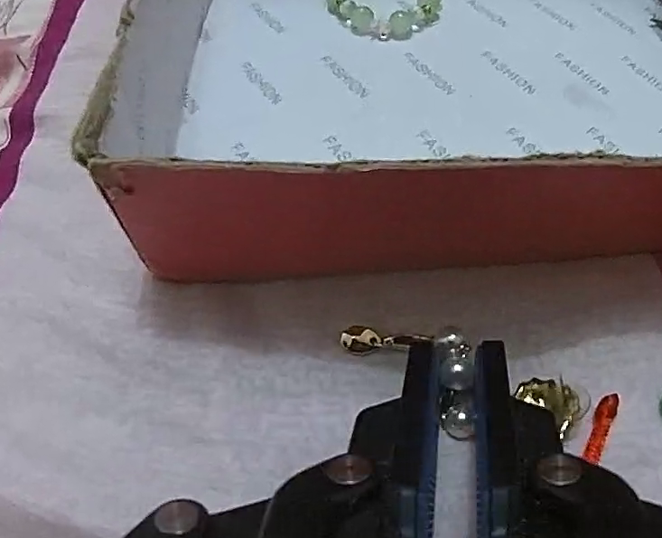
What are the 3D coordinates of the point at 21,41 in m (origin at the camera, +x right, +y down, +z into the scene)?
(-0.129, -0.085, 0.184)

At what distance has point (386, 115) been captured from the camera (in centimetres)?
15.5

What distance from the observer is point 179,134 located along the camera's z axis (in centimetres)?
15.7

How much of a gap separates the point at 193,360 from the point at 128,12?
8.2cm

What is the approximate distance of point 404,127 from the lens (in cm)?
15.3

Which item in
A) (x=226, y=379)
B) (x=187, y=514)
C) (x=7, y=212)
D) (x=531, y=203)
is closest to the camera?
(x=187, y=514)

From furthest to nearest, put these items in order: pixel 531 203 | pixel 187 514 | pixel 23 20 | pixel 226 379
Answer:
pixel 23 20 → pixel 226 379 → pixel 531 203 → pixel 187 514

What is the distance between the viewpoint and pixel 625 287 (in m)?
0.125

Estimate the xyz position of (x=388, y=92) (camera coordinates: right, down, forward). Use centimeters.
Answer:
(1.6, -5.2, 15.9)

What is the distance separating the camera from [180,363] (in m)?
0.125

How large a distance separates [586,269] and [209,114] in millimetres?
116

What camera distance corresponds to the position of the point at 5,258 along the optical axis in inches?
5.62

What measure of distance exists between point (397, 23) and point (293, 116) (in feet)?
0.172

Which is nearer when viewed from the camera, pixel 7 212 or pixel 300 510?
pixel 300 510

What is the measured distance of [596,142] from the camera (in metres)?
0.147

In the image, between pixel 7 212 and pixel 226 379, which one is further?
pixel 7 212

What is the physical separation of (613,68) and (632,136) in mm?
32

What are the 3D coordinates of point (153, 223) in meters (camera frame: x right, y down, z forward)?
(-0.037, -0.009, 0.111)

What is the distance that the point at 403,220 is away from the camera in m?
0.107

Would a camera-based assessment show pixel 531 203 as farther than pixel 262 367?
No

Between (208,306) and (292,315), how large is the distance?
2.1 centimetres

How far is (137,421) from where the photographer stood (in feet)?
0.390

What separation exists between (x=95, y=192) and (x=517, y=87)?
0.430 ft
